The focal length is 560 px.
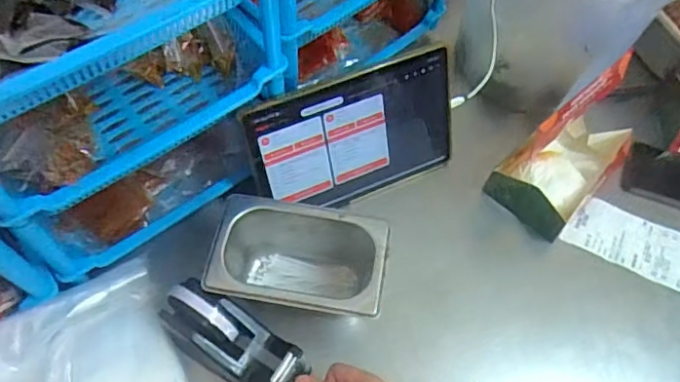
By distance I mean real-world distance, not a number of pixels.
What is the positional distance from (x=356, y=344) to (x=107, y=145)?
1.141ft

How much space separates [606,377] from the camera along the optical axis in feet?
2.007

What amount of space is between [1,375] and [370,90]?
18.59 inches

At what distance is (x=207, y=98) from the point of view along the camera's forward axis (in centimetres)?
61.5

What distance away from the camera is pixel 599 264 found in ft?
2.204

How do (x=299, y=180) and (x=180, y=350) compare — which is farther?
(x=299, y=180)

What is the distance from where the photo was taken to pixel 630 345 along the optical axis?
24.47 inches

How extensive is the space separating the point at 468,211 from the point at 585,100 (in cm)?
18.9

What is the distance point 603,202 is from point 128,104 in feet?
1.908

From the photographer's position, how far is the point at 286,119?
60.6cm

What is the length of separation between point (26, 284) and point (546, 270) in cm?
57.3

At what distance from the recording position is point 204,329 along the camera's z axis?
55.1 centimetres

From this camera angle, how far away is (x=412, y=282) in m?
0.680

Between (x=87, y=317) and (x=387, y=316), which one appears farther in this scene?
(x=387, y=316)

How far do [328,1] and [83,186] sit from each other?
364mm

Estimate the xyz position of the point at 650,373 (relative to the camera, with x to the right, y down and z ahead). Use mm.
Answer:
(335, 197, 604)

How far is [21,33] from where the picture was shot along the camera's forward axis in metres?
0.423

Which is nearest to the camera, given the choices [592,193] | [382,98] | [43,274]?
[43,274]

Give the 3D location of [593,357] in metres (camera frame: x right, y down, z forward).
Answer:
(0.284, 0.186, 0.626)

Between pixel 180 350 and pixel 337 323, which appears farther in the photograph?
pixel 337 323

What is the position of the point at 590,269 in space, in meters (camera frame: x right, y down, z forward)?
(0.300, 0.094, 0.670)

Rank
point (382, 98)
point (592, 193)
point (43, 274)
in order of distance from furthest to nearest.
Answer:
point (592, 193) → point (382, 98) → point (43, 274)

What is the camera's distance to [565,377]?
0.627 metres
